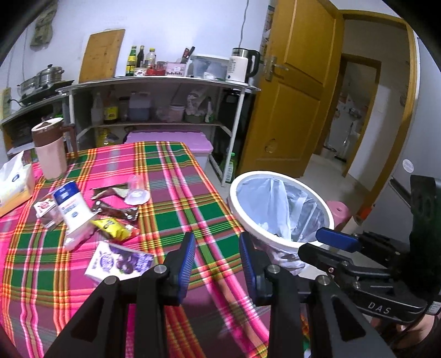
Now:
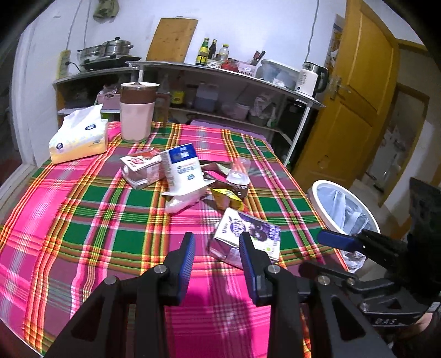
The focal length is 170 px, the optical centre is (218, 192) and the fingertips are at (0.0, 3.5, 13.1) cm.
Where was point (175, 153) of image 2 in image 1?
[58, 195]
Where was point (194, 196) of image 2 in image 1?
[84, 230]
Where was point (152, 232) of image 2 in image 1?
[58, 270]
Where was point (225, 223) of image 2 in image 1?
[95, 258]
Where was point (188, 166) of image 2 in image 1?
[70, 205]
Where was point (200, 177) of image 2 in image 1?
[86, 211]
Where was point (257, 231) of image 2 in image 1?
[125, 263]
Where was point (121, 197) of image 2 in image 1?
[40, 241]
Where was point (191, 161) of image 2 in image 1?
[72, 199]
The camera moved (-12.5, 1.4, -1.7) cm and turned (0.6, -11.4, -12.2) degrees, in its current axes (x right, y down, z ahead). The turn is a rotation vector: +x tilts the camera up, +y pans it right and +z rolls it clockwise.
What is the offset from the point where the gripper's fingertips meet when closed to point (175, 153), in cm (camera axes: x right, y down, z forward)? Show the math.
Match in image 1: (58, 195)
Lens distortion: too large to triangulate
Estimated depth ≈ 20.8 cm
Right of the camera ≈ -5.5 cm
Down from the camera ≈ -5.0 cm
From the fingertips = (right, down, depth) - fingertips = (-5.5, -5.0, 20.8) - (0.0, 3.5, 13.1) = (-5.5, -8.5, 7.7) cm
Between the fingers? no
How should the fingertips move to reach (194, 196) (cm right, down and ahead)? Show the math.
Match in image 1: (84, 230)
Lens distortion: too large to triangulate
Estimated depth ≈ 22.8 cm
Right of the camera = (x - centre x) * depth / focal length = (194 - 218) * 22.8 / 170 = -3.2 cm
Down from the camera = (y - centre y) * depth / focal length = (196 - 192) * 22.8 / 170 = 0.5 cm
From the fingertips = (right, down, depth) - fingertips = (-3.2, 0.5, 22.8) - (0.0, 3.5, 13.1) = (-3.2, -3.0, 9.7) cm
Between the fingers? no
